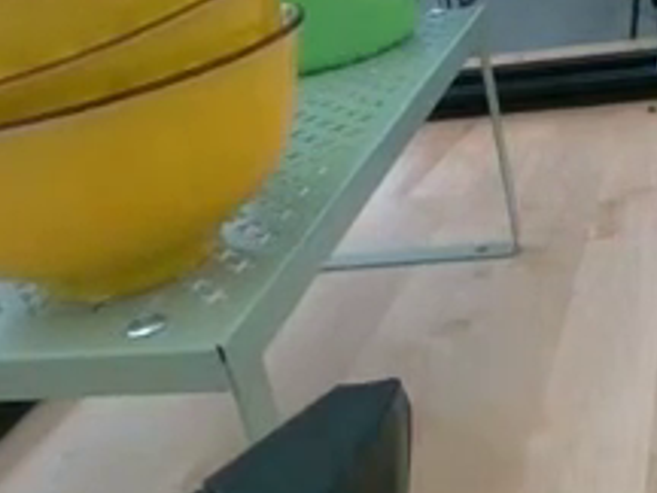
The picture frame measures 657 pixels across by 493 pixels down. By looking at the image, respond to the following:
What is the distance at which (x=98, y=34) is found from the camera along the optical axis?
202mm

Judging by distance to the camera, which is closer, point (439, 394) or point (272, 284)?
point (272, 284)

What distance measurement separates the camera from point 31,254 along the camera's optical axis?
0.758 feet

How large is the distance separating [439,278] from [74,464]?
0.20 m

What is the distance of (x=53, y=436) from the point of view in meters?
0.49

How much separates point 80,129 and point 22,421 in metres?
0.34

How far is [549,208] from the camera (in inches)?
22.86

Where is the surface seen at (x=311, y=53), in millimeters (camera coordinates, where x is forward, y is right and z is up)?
(424, -6, 82)

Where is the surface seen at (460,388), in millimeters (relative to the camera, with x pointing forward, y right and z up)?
(431, 59, -62)

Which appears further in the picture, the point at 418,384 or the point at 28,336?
the point at 418,384

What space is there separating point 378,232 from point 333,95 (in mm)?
218

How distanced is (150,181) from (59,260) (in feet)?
0.10

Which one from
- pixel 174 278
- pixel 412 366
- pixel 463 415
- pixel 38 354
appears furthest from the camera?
pixel 412 366

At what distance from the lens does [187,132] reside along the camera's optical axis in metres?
0.22

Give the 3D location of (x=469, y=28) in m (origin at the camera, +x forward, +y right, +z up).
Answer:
(0.459, 0.068, 0.103)

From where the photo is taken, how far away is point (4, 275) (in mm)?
239

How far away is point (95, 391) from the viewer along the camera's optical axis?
23.7 cm

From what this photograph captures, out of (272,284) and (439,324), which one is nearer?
(272,284)

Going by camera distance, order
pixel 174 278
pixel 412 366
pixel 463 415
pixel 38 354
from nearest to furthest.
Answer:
1. pixel 38 354
2. pixel 174 278
3. pixel 463 415
4. pixel 412 366

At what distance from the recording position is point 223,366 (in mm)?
228

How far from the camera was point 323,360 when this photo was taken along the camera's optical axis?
48.6 centimetres

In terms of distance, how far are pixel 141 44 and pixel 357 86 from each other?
203mm

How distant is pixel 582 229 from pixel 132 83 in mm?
382
